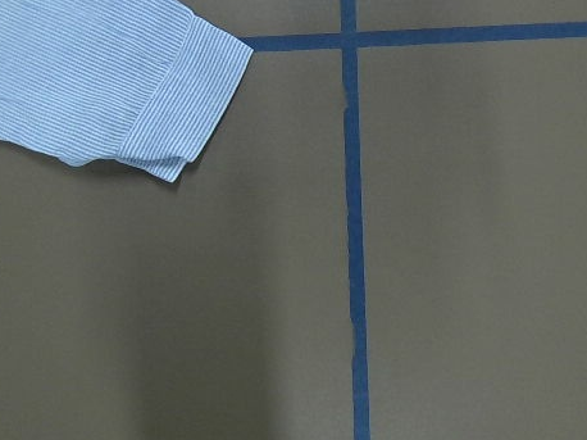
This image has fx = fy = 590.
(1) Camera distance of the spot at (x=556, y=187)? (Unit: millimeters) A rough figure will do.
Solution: Approx. 365 mm
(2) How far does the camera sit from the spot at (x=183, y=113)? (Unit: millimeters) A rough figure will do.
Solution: Approx. 384 mm
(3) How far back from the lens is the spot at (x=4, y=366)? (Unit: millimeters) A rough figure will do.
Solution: Approx. 393 mm
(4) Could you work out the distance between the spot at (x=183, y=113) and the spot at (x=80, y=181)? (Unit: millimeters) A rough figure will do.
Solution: Approx. 81 mm
